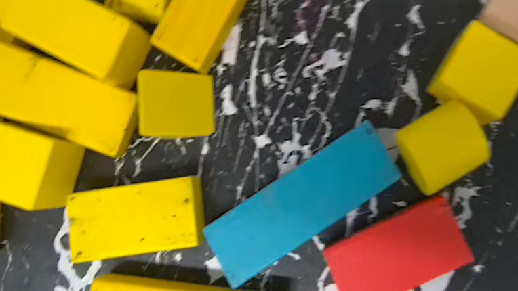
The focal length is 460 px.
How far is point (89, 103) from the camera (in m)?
0.217
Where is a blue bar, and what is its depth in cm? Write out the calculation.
Location: (293, 210)
Edges: (218, 259), (385, 148)
Apparent span = √((385 - 218)² + (259 - 148)²) = 201 px
Real span ≈ 8.9 cm
Distance from the camera = focal length · real span / apparent span = 460 · 8.9 / 201 = 20.4 cm
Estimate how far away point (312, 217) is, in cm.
20.5
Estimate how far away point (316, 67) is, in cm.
22.9
